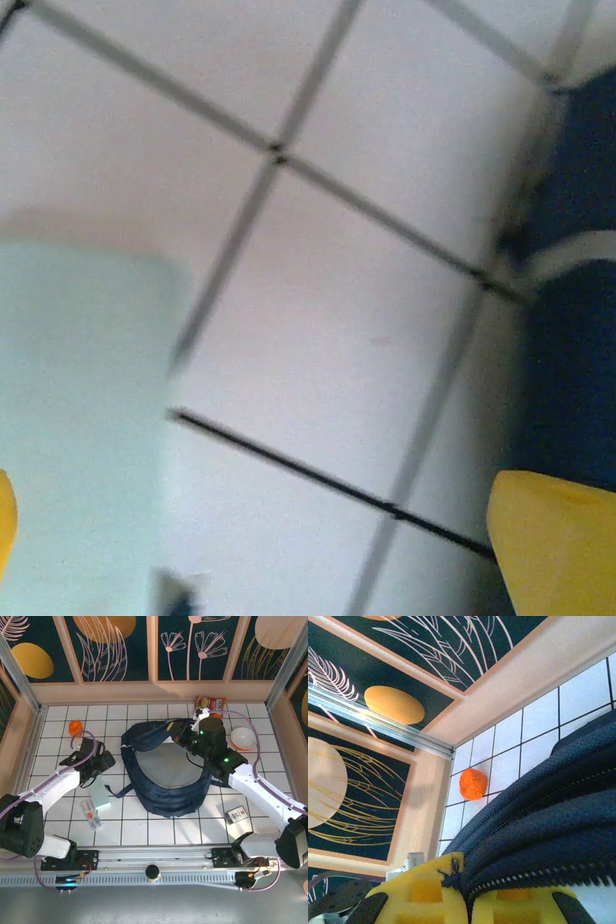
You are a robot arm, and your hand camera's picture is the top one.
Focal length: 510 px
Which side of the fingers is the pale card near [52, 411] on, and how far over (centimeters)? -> 5.9 centimeters left.
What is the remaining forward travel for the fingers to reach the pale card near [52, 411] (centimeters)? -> 5.4 centimeters.
